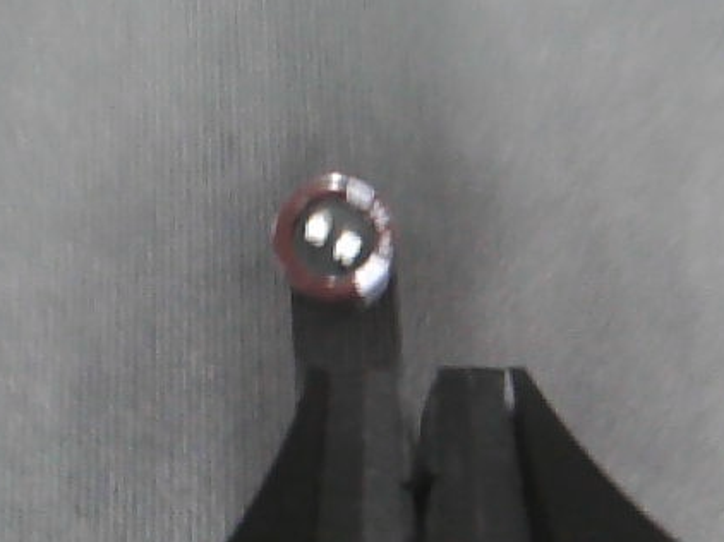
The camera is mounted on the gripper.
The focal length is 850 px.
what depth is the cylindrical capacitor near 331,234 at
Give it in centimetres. The depth is 20.7 centimetres.
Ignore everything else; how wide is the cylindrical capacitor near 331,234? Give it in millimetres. It's about 29 millimetres across.
